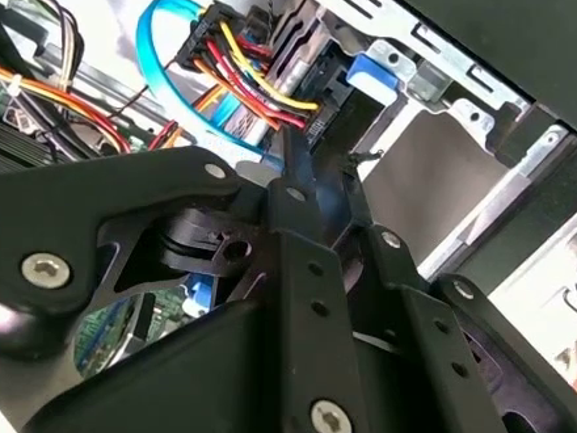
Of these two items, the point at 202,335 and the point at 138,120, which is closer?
the point at 202,335

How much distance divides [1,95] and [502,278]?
294mm

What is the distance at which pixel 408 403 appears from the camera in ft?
0.28

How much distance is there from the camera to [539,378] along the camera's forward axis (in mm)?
100

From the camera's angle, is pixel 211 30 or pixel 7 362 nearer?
pixel 7 362

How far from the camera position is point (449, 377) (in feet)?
0.27

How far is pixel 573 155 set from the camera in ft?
0.56

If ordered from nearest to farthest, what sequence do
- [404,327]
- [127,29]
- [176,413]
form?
[176,413]
[404,327]
[127,29]

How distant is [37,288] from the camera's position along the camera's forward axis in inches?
2.60

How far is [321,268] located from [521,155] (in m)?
0.11

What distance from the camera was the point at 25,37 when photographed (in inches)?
11.79

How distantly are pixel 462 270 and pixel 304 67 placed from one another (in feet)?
0.31

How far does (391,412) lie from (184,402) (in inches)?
1.31

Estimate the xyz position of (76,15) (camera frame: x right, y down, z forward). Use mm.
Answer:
(-127, -121, 302)

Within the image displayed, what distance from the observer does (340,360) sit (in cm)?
7.6

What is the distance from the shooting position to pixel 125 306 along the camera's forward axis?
0.37 meters

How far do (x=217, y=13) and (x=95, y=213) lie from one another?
0.10 metres

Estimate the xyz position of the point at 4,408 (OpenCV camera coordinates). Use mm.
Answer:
(-34, 23, 62)

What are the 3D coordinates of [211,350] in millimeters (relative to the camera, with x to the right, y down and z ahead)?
(-11, 19, 75)

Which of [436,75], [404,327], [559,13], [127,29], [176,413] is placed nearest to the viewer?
[176,413]

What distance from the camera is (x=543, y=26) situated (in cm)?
14.9

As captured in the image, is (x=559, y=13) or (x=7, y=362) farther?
(x=559, y=13)

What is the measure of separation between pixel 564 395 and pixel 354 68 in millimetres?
110
